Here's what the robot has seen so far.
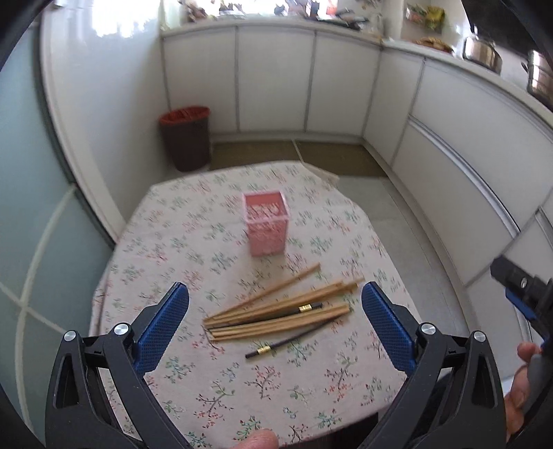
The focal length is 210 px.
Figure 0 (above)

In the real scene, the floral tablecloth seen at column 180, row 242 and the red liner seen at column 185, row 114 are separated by 88.4 cm, point to point.
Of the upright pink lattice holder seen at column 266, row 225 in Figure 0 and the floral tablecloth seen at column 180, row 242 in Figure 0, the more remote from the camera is the floral tablecloth.
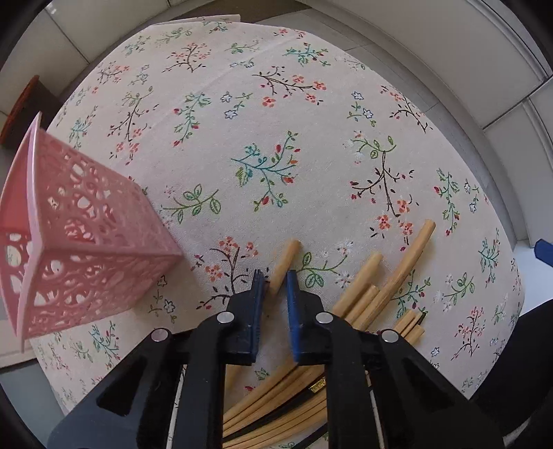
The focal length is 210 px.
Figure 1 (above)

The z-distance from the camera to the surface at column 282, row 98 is 14.4 cm.
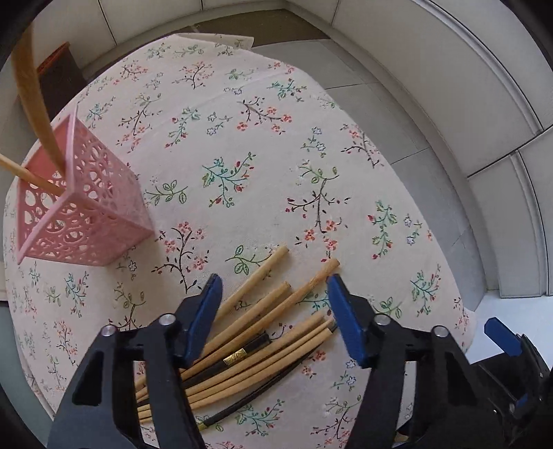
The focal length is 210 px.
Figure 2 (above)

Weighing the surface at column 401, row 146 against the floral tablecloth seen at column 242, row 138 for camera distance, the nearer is the floral tablecloth seen at column 242, row 138.
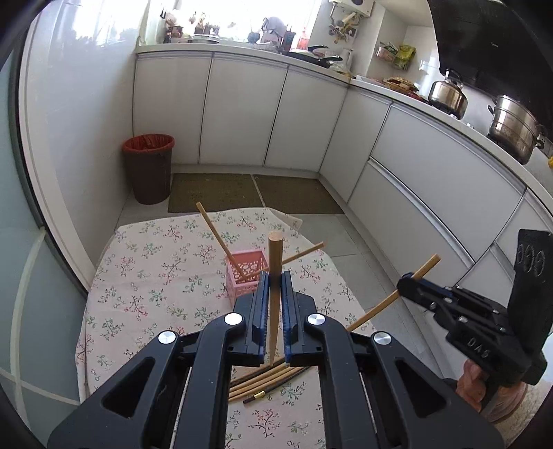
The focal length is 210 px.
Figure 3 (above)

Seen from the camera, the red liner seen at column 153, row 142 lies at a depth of 91.6 cm.
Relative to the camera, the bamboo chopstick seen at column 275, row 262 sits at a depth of 11.3 cm.
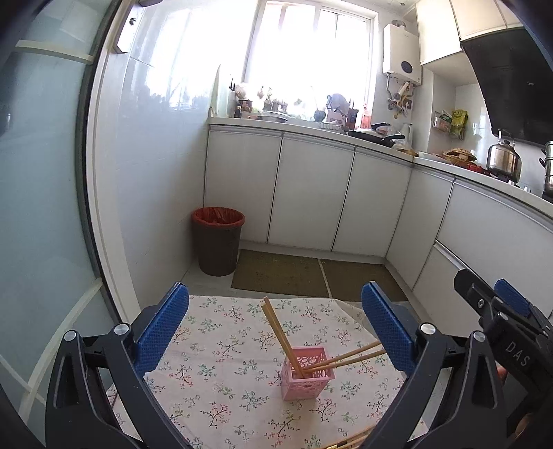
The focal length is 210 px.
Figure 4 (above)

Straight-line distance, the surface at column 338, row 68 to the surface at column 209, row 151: 134.9 cm.
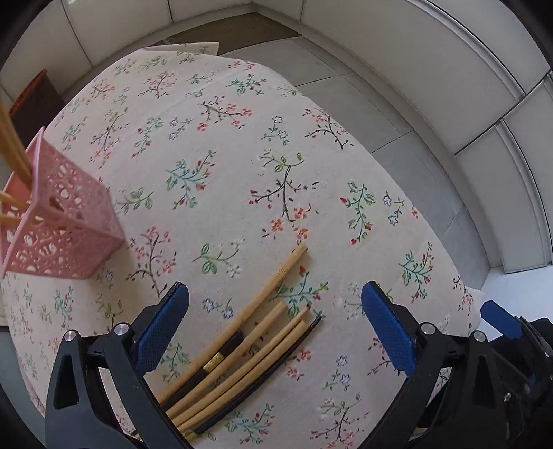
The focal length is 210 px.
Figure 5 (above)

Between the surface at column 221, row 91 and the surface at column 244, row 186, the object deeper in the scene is the surface at column 221, row 91.
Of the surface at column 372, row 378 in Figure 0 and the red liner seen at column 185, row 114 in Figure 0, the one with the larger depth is the red liner seen at column 185, row 114 in Figure 0.
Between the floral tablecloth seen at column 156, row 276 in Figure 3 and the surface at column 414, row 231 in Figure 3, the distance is 92.2 cm.
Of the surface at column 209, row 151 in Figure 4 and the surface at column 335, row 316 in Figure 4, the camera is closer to the surface at column 335, row 316 in Figure 4.
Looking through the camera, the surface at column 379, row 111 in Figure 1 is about 14.3 cm away.
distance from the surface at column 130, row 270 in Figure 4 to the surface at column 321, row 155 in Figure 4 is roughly 101.9 cm
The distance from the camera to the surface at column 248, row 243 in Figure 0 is 43.8 cm.
